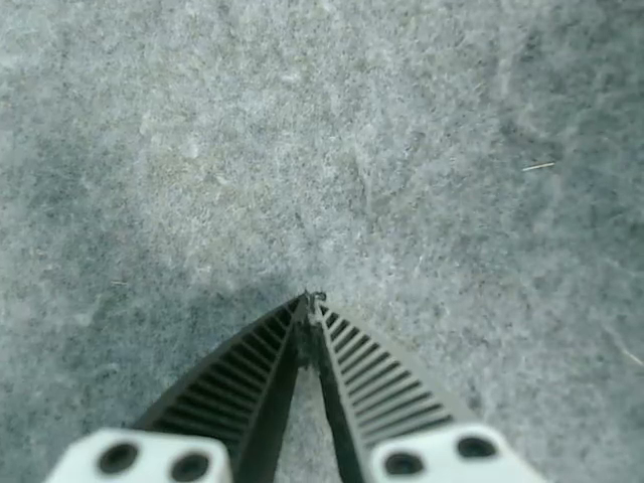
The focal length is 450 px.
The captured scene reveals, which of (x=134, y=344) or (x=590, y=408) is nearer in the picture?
(x=590, y=408)

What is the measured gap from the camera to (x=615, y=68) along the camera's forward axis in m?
0.136

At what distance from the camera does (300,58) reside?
15.2 centimetres

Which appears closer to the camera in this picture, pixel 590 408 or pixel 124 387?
pixel 590 408

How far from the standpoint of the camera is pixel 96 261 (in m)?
0.154

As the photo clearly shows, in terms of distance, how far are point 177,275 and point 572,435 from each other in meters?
0.125

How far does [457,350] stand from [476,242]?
0.106 ft

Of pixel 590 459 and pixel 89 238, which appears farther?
pixel 89 238

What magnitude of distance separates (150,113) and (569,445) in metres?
0.165

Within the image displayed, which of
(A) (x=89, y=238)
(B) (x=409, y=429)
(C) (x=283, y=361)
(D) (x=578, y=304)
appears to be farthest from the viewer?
(A) (x=89, y=238)

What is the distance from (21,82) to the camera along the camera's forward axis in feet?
0.549

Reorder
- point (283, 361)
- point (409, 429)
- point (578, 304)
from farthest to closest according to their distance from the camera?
point (578, 304) > point (283, 361) > point (409, 429)

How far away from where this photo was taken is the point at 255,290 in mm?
144

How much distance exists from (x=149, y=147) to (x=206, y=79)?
0.099 ft

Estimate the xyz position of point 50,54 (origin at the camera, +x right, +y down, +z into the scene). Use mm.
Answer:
(-99, -68, 167)

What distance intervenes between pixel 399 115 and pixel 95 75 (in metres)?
0.109

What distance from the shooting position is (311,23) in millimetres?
153

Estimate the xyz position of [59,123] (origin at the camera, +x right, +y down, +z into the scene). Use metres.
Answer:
(-0.093, -0.042, 0.162)

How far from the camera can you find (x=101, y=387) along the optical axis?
14.8cm

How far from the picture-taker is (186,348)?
145mm

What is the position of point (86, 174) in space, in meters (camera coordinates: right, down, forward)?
(-0.081, -0.023, 0.158)

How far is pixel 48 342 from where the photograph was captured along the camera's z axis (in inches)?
6.02

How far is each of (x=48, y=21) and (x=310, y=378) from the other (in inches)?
6.32
